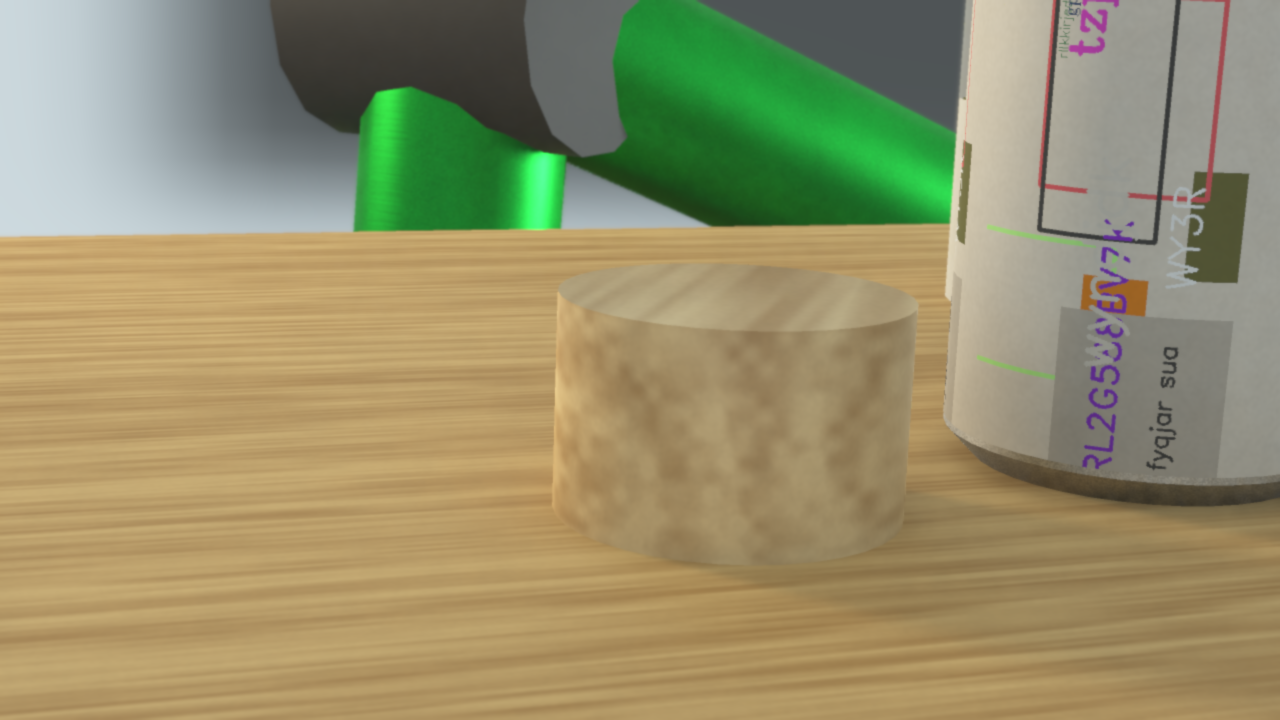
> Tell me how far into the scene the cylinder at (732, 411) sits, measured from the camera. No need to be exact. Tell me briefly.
Maybe 0.21 m.
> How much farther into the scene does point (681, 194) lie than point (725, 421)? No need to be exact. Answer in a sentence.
The gap is 0.38 m.
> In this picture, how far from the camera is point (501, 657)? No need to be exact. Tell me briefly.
Around 0.18 m.
